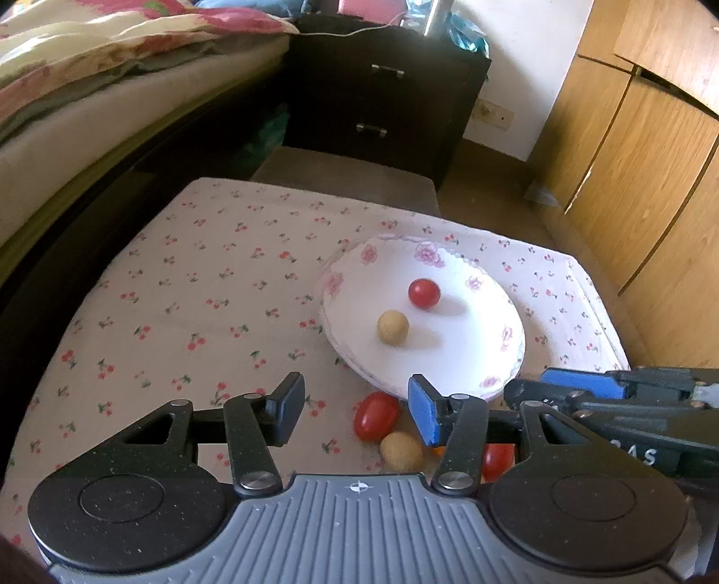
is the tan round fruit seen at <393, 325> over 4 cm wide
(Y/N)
N
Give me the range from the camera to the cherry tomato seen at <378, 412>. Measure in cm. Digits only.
20.9
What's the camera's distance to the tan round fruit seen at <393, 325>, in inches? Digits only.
10.2
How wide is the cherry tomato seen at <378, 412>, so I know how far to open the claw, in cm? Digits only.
2.7
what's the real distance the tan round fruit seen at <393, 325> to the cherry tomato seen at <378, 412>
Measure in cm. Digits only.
7.5
